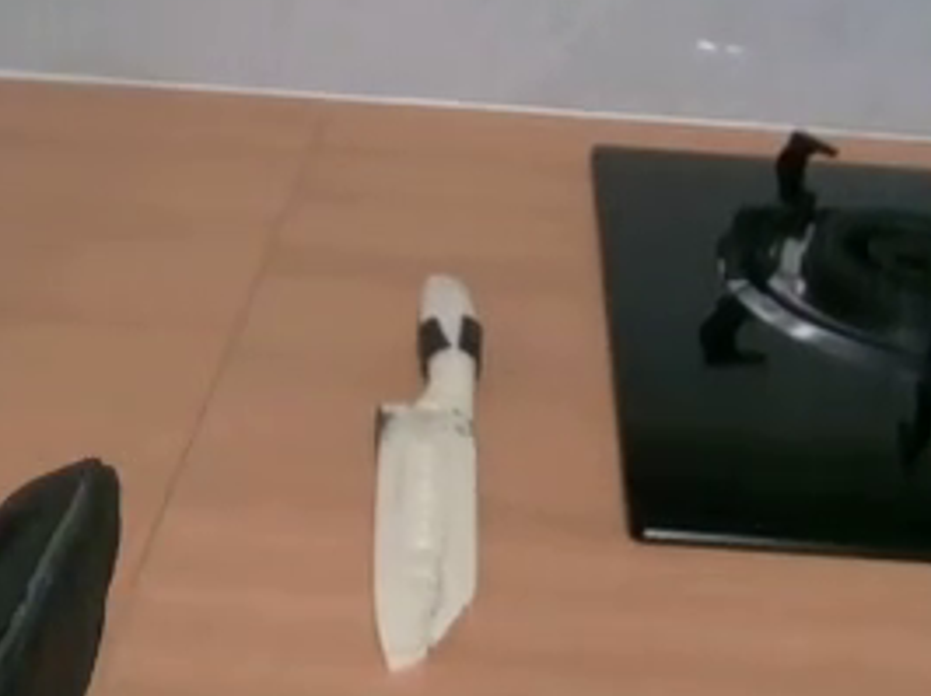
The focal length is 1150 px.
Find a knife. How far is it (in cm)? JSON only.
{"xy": [428, 463], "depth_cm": 49.4}
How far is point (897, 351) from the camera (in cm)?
60.7
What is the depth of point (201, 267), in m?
0.640
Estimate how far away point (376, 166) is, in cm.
76.5
